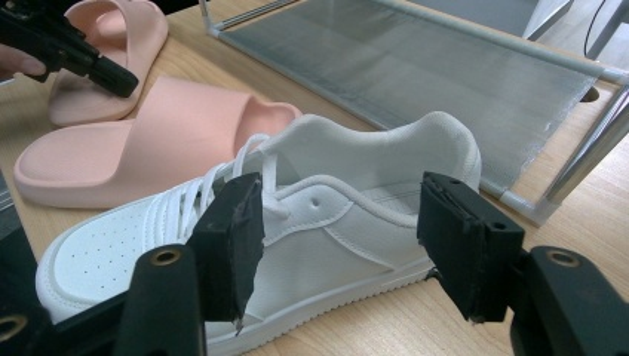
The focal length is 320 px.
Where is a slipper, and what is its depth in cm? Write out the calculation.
Location: (97, 165)
Edge pixels: (29, 198), (247, 94)
Apparent span = sqrt((247 - 29)^2 + (198 - 94)^2) = 242 px
Physical span ≈ 20.9 cm
Distance = focal length * physical span / apparent span = 320 * 20.9 / 242 = 27.6 cm
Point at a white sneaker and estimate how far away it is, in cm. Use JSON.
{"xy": [343, 251], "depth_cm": 16.7}
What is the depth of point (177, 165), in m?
0.25
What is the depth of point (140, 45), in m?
0.40
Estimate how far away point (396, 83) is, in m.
0.38
